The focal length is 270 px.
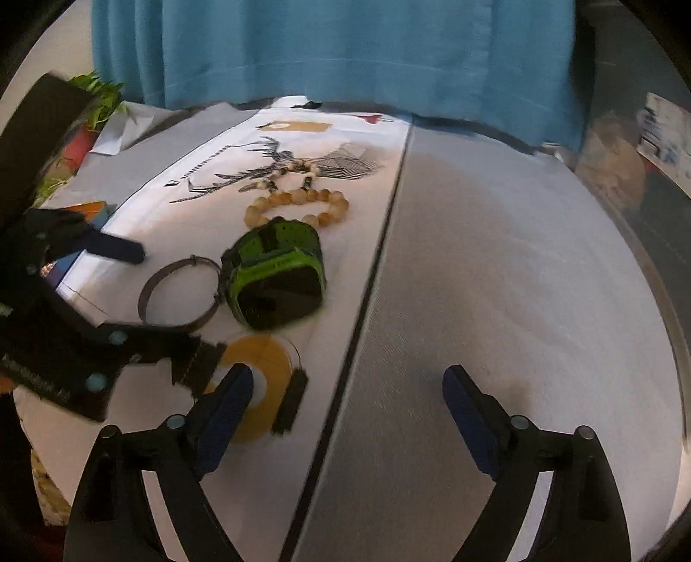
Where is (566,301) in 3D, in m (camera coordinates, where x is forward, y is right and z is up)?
(0.147, 0.162, -0.007)

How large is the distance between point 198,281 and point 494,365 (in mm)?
181

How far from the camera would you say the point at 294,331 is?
13.3 cm

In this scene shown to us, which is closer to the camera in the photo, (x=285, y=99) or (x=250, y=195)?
(x=250, y=195)

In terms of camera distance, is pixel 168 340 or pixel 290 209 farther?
pixel 290 209

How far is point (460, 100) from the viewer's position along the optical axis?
31.9cm

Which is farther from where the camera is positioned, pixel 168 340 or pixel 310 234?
pixel 310 234

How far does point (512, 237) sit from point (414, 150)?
0.180 metres

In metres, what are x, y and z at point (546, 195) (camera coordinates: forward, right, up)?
(0.257, 0.260, 0.126)

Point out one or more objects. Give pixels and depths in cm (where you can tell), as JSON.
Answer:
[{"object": "blue curtain", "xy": [345, 52]}, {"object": "potted plant", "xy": [90, 116]}, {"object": "green watch", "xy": [276, 276], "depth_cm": 11.1}, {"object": "dark storage box", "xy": [651, 174]}, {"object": "yellow watch", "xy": [259, 380], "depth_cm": 11.5}]

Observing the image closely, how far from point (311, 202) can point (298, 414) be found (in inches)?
6.39

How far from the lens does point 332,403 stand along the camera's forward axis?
0.360 ft

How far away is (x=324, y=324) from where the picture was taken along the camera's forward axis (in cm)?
13.6

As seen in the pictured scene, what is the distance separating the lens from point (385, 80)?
0.343 m

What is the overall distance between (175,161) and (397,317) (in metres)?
0.378

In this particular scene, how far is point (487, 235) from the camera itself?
0.189m

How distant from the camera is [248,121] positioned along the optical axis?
15.77 inches

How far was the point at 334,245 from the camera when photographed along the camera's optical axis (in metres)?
0.174
